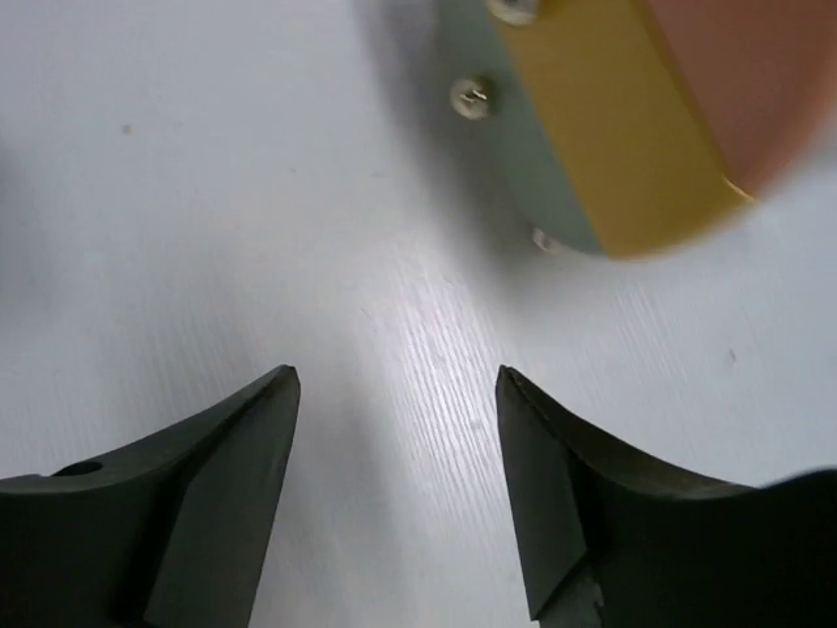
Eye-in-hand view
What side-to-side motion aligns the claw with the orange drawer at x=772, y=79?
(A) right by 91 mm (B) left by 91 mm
(A)
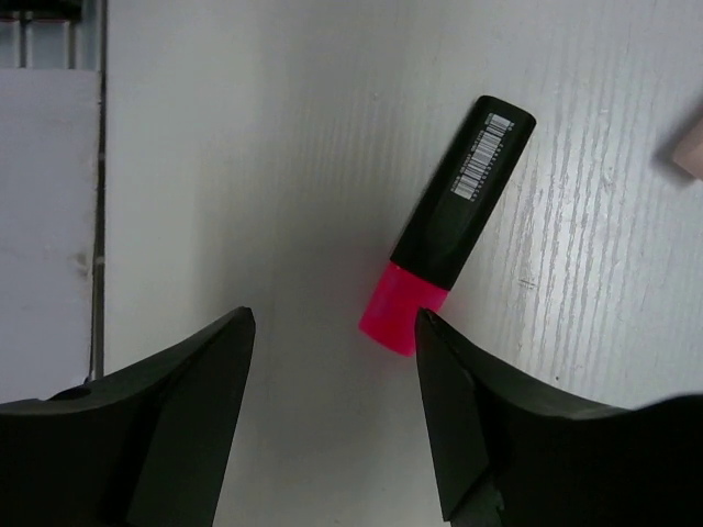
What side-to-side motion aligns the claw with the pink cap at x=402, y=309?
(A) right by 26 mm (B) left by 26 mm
(A)
